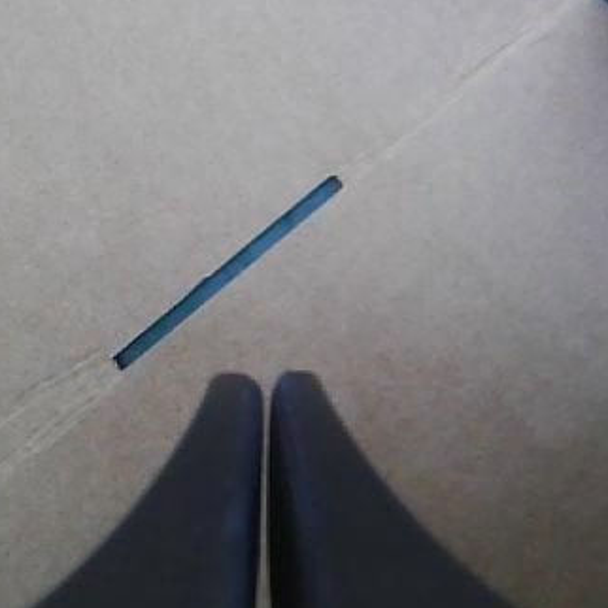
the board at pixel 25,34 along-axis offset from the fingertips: 9 cm
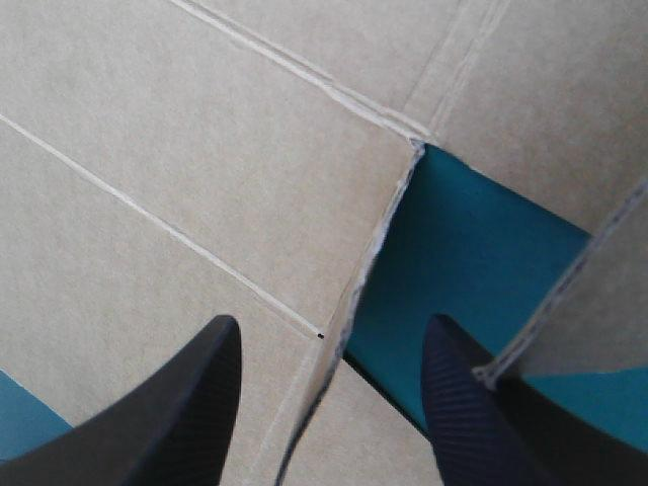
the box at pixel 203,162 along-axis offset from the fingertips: 9 cm
